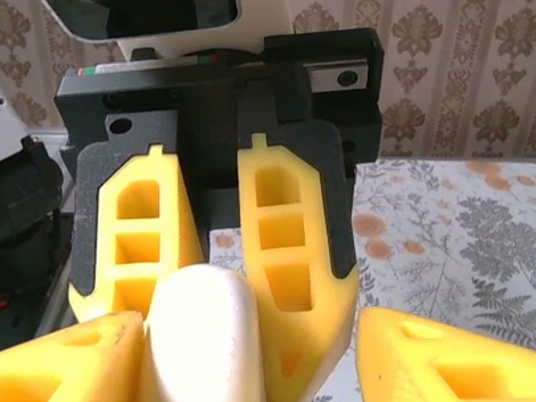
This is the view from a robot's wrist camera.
Prompt: I want to know how far the case at <204, 350> is from the camera. Use inches.
Response: 3.2 in.

Prompt: What side-to-side motion aligns the claw with the case at <204, 350>? Use inches.
Response: Left by 0.3 in.

